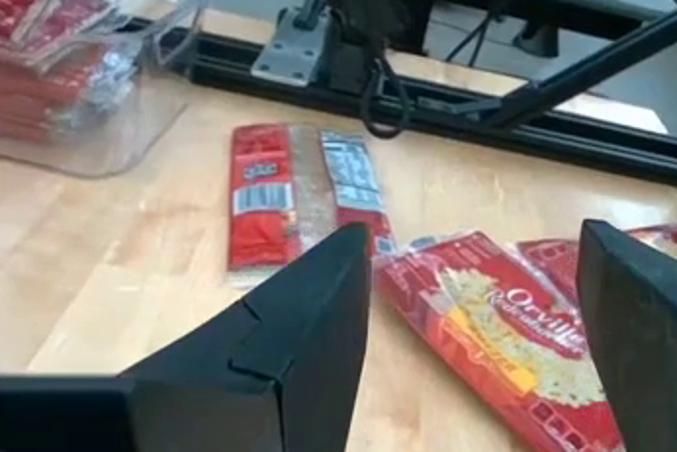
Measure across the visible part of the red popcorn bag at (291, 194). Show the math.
Real size ~ 10.6 cm
Edges: (232, 208), (375, 176)
Size in the image = sqrt((375 - 232)**2 + (208 - 176)**2) = 147 px
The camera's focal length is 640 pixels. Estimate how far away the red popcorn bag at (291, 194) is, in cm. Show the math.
Depth = focal length * real size / size in the image = 640 * 10.6 / 147 = 46.1 cm
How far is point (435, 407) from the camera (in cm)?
32.4
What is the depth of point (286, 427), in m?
0.062
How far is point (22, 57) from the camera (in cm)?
38.0
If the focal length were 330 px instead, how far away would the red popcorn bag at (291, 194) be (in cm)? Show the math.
Depth = focal length * real size / size in the image = 330 * 10.6 / 147 = 23.8 cm
